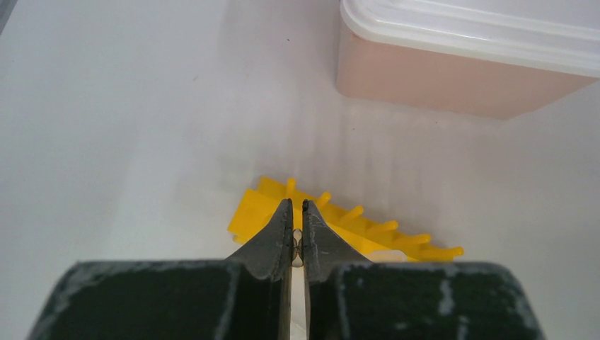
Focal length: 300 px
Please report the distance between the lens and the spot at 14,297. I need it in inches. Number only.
11.6
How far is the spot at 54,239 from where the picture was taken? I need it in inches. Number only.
12.3
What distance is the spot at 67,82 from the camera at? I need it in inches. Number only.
14.3
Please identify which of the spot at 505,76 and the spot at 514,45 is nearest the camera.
spot at 514,45
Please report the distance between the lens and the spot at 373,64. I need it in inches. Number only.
12.1
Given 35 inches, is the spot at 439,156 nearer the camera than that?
Yes
